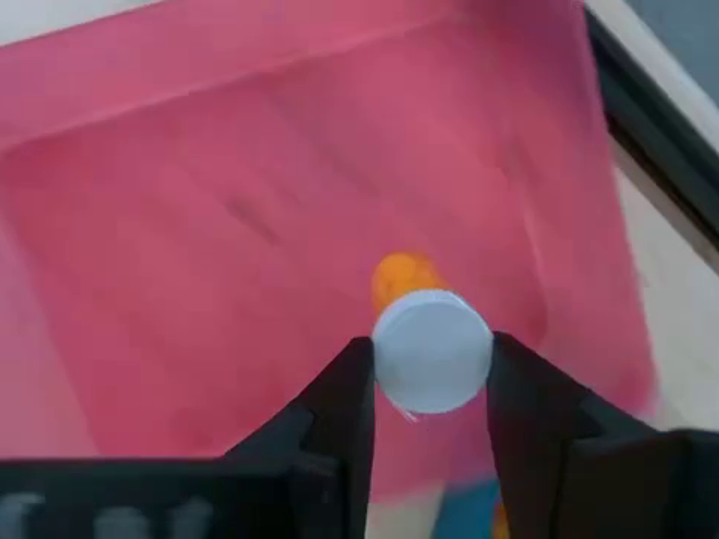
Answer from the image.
Hey, which is nearer the camera, the point at (268, 74) or the white cap @ (430, 348)? Tell me briefly. Looks like the white cap @ (430, 348).
For this photo, is the point at (406, 57) or the point at (396, 325) closer to the camera? Tell me briefly. The point at (396, 325), I think.
Say the depth of the point at (450, 231). I need it in cm. Answer in a sentence. It's roughly 23.9 centimeters from the lens.
What's the z-distance of the point at (671, 193) from the camera in cm? Tell me briefly. Approximately 24.3 centimeters.
how far away is the point at (363, 309) from the camera in this shot
I need it in cm. Answer in a sentence. That's 24.0 centimeters.
